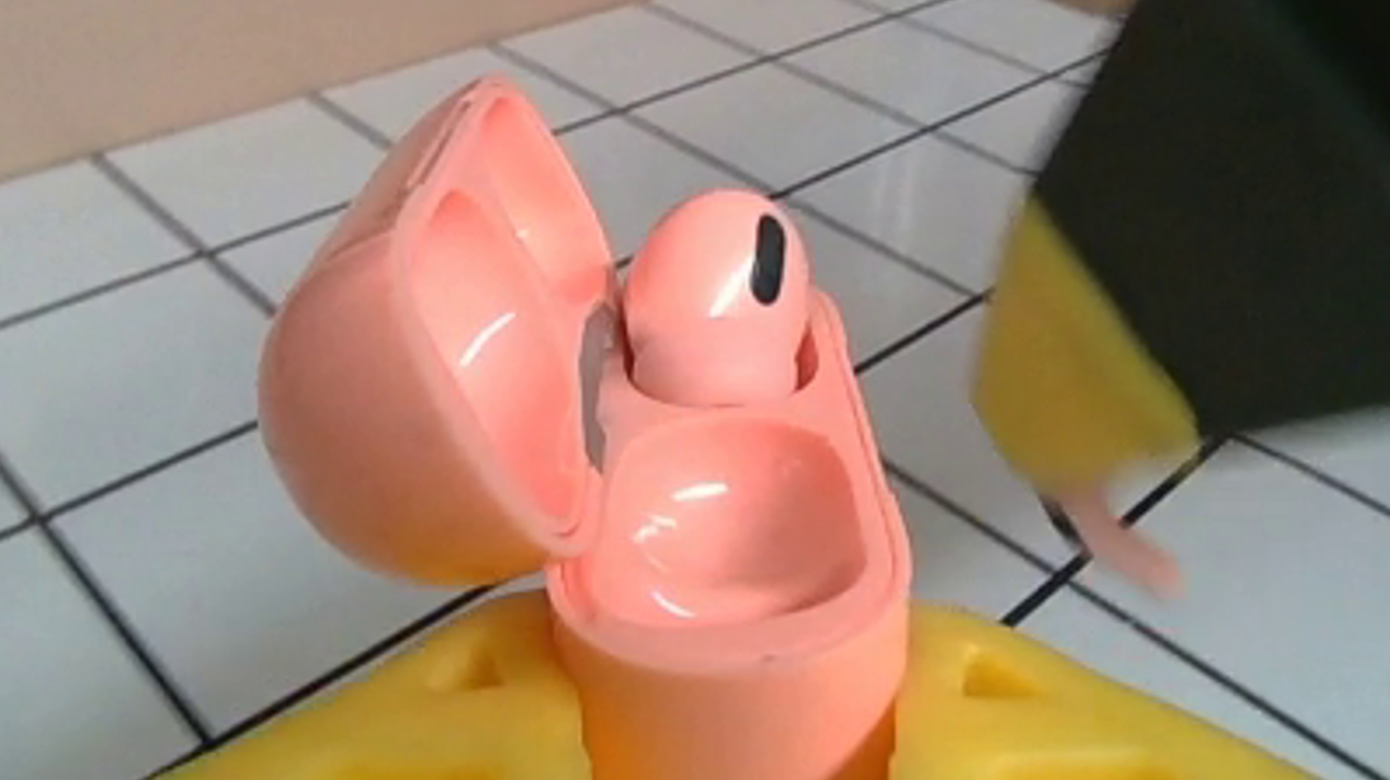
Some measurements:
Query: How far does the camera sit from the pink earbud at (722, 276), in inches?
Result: 4.2 in
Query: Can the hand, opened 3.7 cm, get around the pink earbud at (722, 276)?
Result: yes
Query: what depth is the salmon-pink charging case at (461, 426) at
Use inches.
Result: 2.7 in
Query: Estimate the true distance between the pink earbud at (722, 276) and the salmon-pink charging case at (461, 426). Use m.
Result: 0.039 m
